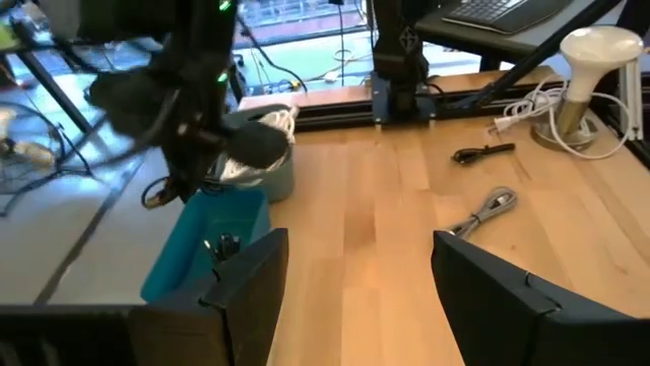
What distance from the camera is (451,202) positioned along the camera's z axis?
0.51m

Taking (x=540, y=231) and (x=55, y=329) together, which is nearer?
(x=55, y=329)

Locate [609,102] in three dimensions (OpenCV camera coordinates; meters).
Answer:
(0.503, -0.150, 0.580)

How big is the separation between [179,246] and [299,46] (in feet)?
9.53

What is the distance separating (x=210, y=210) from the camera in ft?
1.77

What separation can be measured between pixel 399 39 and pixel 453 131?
204 mm

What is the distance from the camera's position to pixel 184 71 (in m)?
0.27

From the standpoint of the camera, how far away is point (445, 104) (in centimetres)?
66.4

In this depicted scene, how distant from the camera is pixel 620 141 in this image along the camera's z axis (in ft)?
1.78

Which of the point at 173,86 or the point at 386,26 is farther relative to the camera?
the point at 386,26

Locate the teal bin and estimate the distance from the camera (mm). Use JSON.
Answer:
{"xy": [201, 251], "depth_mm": 515}

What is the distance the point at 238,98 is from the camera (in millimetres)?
2275

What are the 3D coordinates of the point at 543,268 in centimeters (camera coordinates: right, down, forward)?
(27.5, 10.5, 41.5)

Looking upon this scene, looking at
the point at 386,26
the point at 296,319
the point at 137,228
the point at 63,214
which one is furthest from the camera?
the point at 63,214

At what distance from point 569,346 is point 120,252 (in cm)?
195.6

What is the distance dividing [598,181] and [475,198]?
0.614ft

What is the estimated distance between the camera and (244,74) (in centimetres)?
274.0

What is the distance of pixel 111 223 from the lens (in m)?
1.81
